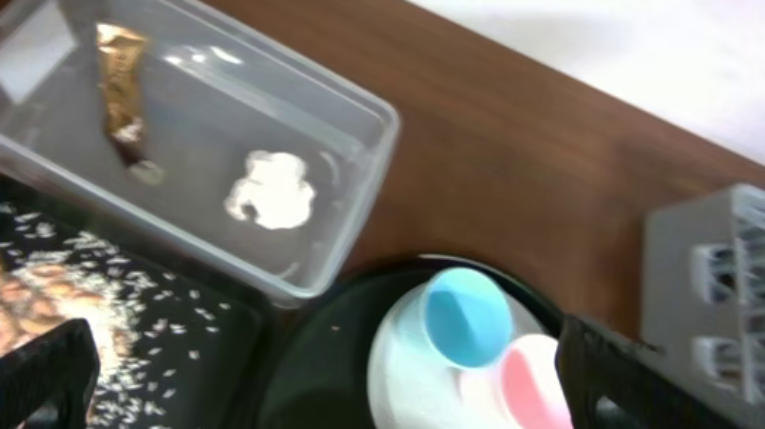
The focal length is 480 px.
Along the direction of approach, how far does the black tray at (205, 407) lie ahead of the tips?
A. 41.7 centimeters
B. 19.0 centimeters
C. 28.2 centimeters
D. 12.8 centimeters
B.
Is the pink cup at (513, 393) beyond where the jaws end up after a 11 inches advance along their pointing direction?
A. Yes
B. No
B.
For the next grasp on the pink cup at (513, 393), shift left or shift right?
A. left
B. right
B.
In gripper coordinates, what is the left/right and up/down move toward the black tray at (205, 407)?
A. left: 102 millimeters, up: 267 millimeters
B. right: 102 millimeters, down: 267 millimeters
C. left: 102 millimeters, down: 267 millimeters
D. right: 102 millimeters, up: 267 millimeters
C.
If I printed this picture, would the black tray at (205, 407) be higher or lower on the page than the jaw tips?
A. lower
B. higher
A.
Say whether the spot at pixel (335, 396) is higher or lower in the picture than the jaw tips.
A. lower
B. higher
A.
